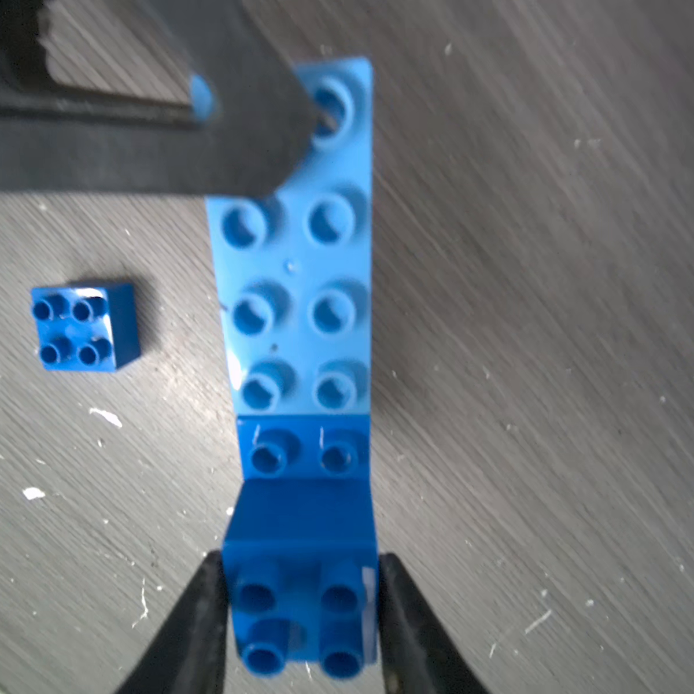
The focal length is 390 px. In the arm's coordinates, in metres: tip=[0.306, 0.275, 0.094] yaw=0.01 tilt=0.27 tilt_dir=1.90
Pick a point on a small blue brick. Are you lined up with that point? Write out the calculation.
Small blue brick: pixel (86, 321)
Where the gripper would land: (323, 570)
Error right in the image ≈ -0.095 m
Error up in the image ≈ 0.048 m
Image right, in the arm's axes = (cos(yaw), sin(yaw)) = (cos(0.01), sin(0.01)) = (1.000, 0.010)
Image up, in the arm's axes = (-sin(yaw), cos(yaw)) = (-0.010, 1.000)
Move = error right × image right + error up × image up = -0.095 × (1.000, 0.010) + 0.048 × (-0.010, 1.000) = (-0.095, 0.047) m
New position = tip + move = (0.306, 0.275) + (-0.095, 0.047) = (0.211, 0.322) m
Length of the move = √((-0.095)² + 0.047²) = 0.106 m
Lined up (within 0.02 m)? 0.106 ≥ 0.02, so no
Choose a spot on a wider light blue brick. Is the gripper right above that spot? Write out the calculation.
Wider light blue brick: pixel (290, 244)
Where the gripper would land: (323, 570)
Error right in the image ≈ -0.006 m
Error up in the image ≈ 0.072 m
Image right, in the arm's axes = (cos(yaw), sin(yaw)) = (cos(0.01), sin(0.01)) = (1.000, 0.010)
Image up, in the arm's axes = (-sin(yaw), cos(yaw)) = (-0.010, 1.000)
Move = error right × image right + error up × image up = -0.006 × (1.000, 0.010) + 0.072 × (-0.010, 1.000) = (-0.007, 0.072) m
New position = tip + move = (0.306, 0.275) + (-0.007, 0.072) = (0.299, 0.347) m
Length of the move = √((-0.007)² + 0.072²) = 0.072 m
Lined up (within 0.02 m)? 0.072 ≥ 0.02, so no
